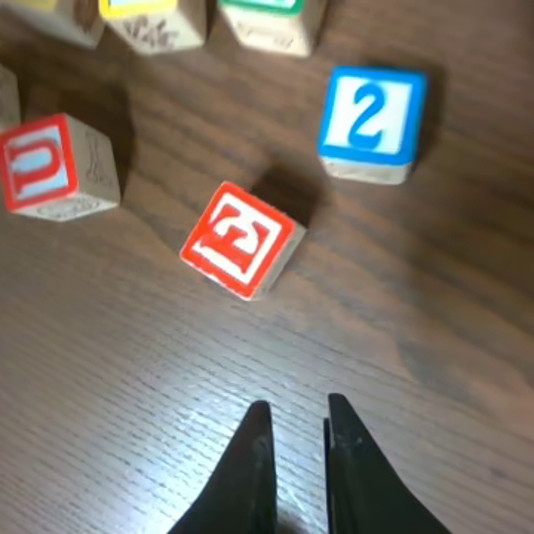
### How far are the tips of the gripper jaws from the cube located at (374, 95) (m)? A rough figure will do. Answer in JSON.
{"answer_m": 0.11}

